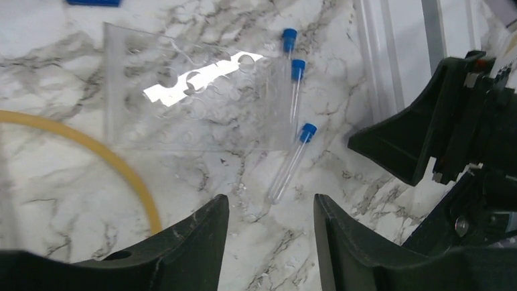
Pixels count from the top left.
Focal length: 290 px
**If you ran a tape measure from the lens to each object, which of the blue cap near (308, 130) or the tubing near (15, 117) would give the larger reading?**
The blue cap

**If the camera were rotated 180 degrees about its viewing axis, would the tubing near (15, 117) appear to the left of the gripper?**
No

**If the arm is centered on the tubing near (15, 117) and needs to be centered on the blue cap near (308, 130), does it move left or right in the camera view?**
Right

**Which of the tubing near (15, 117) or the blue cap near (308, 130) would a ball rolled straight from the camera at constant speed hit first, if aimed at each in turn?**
The tubing

